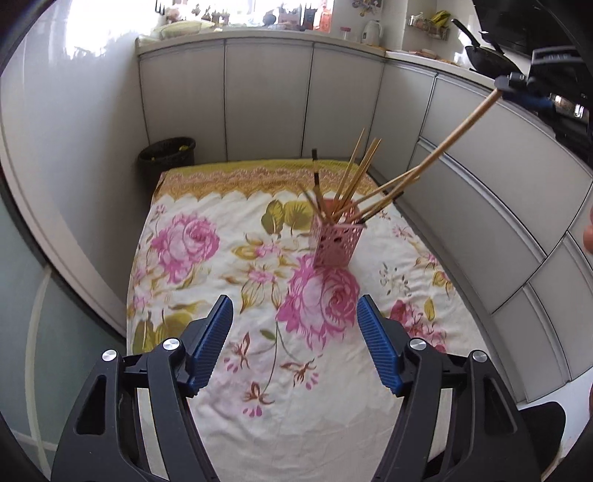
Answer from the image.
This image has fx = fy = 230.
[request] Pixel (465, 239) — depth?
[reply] Around 0.703 m.
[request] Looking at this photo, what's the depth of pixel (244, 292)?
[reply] Around 0.358 m.
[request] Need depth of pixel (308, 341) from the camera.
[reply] Around 0.310 m.
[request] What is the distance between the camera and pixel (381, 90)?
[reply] Around 0.981 m.
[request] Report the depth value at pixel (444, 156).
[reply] Around 0.729 m.
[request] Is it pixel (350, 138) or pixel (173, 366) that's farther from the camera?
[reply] Pixel (350, 138).
